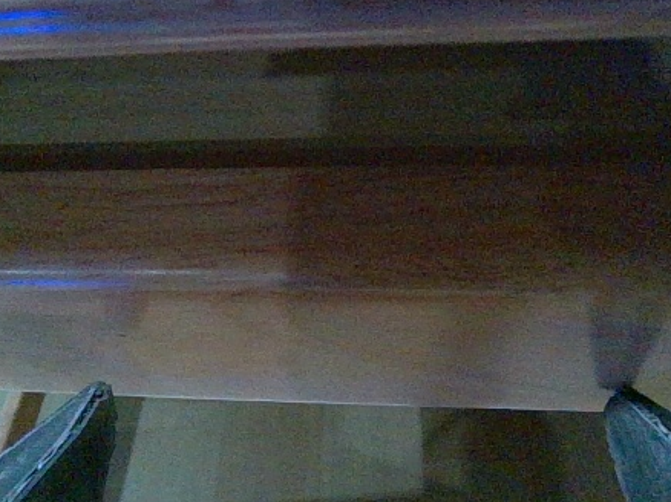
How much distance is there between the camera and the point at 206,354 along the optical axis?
102 millimetres

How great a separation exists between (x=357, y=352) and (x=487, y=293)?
25mm

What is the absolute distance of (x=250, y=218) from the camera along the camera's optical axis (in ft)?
0.30

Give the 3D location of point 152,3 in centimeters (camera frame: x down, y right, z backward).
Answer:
(-2.5, -1.9, -6.2)

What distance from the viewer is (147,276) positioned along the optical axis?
0.288 feet

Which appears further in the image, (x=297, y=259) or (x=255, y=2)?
(x=297, y=259)

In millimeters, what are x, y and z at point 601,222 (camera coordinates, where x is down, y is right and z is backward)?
(-4, 37, -88)

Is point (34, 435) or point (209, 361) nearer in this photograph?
point (34, 435)

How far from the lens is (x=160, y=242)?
0.298 feet

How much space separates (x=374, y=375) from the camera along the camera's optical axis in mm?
104

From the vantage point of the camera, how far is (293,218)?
0.300 ft

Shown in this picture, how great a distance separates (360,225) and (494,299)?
2.1 cm

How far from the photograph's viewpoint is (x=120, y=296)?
0.09 m

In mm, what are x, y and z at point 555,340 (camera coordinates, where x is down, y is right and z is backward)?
(13, 32, -91)

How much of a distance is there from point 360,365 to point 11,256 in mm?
58

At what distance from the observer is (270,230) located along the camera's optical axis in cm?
9.0

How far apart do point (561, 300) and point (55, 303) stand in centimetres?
7.5

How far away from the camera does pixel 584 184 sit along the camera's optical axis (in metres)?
0.09

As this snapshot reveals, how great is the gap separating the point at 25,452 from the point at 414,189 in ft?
0.21

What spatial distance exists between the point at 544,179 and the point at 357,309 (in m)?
0.04

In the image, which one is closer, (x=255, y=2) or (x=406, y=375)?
(x=255, y=2)
